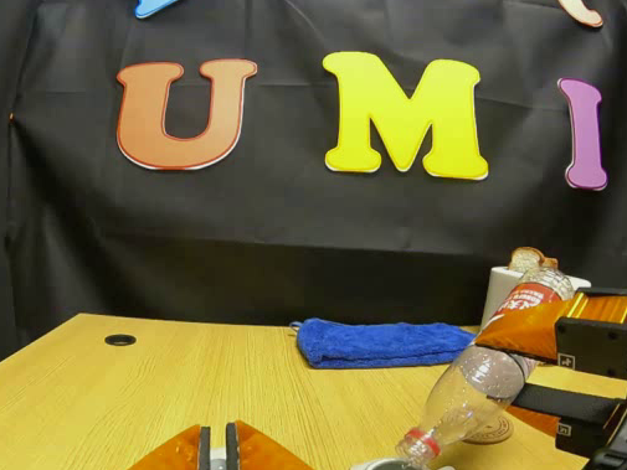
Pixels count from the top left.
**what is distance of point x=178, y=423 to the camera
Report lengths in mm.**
353 millimetres

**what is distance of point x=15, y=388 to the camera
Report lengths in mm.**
339 millimetres

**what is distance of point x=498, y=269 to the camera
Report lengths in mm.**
719 millimetres

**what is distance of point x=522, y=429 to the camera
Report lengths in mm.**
373 millimetres

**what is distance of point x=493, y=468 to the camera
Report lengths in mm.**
300 millimetres

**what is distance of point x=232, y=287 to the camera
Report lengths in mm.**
757 millimetres

